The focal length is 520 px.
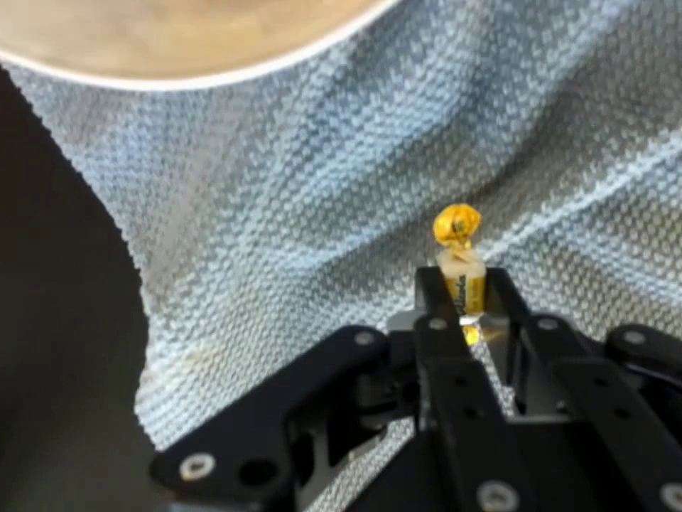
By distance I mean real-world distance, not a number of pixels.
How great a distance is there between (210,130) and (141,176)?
0.04 metres

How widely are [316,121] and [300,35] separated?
0.206ft

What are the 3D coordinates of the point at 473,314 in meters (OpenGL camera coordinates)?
(0.041, -0.018, -0.161)

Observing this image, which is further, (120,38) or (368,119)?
(368,119)

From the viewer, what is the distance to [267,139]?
16.1cm

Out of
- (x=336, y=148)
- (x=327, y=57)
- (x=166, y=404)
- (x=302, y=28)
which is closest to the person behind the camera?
(x=302, y=28)

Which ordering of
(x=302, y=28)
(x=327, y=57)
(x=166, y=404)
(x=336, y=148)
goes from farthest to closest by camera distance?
(x=166, y=404), (x=336, y=148), (x=327, y=57), (x=302, y=28)

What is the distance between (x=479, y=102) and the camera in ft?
0.59

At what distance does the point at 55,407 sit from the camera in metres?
0.26

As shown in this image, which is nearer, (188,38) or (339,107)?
(188,38)

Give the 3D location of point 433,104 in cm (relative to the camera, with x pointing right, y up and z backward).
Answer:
(3.2, 5.1, -17.6)

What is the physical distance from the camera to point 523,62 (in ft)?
0.55

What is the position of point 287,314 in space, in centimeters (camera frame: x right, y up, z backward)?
(-2.2, -2.5, -22.3)

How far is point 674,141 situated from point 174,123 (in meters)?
0.17

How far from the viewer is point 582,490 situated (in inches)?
3.09

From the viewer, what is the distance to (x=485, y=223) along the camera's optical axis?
0.19m

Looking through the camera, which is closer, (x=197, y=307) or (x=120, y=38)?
(x=120, y=38)

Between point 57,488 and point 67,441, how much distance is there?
1.45 inches

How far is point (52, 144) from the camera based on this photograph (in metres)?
0.20

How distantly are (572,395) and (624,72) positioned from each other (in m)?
0.13

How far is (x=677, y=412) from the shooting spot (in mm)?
107

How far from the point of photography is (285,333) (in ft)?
0.74
